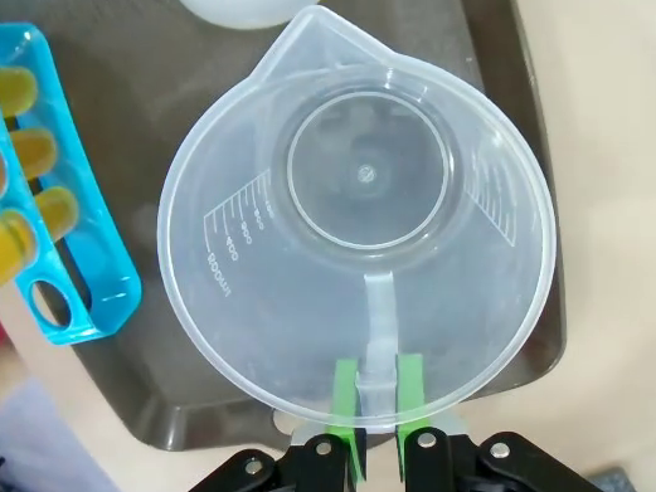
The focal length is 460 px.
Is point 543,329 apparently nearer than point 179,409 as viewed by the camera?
Yes

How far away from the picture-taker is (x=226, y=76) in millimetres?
212

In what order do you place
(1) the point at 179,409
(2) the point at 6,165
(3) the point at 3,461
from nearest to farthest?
(2) the point at 6,165 < (1) the point at 179,409 < (3) the point at 3,461

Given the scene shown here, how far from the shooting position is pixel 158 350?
0.923 feet

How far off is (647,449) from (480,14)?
0.383m

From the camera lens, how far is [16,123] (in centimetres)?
21.0

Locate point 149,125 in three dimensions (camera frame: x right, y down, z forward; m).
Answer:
(-0.094, -0.064, 0.223)

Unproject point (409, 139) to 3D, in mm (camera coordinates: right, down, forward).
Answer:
(35, -46, 192)

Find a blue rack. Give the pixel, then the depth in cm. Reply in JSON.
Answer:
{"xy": [87, 271], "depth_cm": 24.2}

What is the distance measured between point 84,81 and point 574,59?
0.854 feet

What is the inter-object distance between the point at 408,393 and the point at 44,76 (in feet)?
0.770

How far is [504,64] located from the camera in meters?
0.189

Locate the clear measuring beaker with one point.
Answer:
[356, 219]

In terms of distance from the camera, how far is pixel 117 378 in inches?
10.69

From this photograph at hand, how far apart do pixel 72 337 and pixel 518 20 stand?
0.265 m

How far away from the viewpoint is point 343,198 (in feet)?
0.662

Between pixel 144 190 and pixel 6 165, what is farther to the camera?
pixel 144 190

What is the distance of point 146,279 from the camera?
26.0 centimetres

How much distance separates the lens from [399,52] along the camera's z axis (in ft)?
0.667
